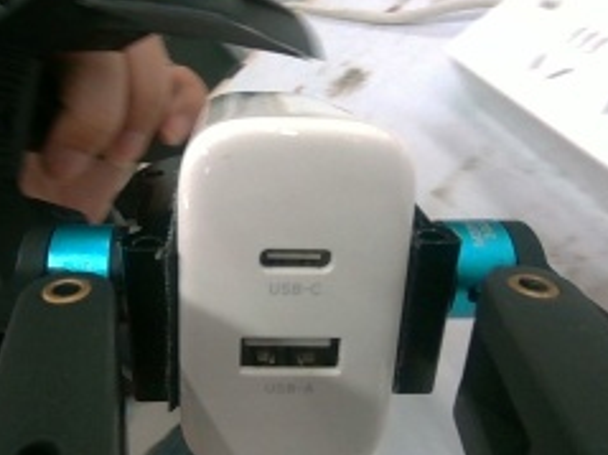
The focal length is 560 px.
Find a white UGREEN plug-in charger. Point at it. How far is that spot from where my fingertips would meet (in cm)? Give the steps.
Where the fingertips would meet: pixel (267, 262), depth ≈ 11.2 cm
White UGREEN plug-in charger: pixel (296, 176), depth ≈ 7.9 cm
Forward = object depth - fingertip depth = 7.9 - 11.2 = -3.3 cm
Right of the fingertips ≈ 0.2 cm
Down from the fingertips ≈ -1.4 cm
Distance = sqrt(forward^2 + right^2 + down^2) = sqrt((-3.3)^2 + 0.2^2 + (-1.4)^2) = 3.6 cm
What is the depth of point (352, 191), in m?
0.079
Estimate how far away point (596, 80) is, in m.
0.177
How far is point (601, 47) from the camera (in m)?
0.184
